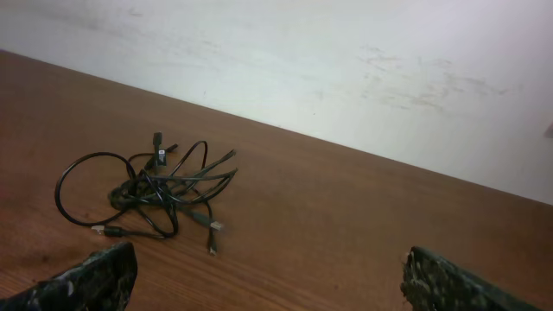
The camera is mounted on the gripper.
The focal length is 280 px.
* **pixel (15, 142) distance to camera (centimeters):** 41.5
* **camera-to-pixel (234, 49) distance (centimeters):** 60.6
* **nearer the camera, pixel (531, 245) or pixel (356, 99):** pixel (531, 245)
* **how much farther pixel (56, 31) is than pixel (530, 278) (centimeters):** 35.4
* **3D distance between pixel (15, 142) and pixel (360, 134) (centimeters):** 60.5
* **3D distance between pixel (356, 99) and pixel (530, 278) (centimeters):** 38.5
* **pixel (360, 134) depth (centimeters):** 60.7
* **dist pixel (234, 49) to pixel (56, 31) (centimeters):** 49.2
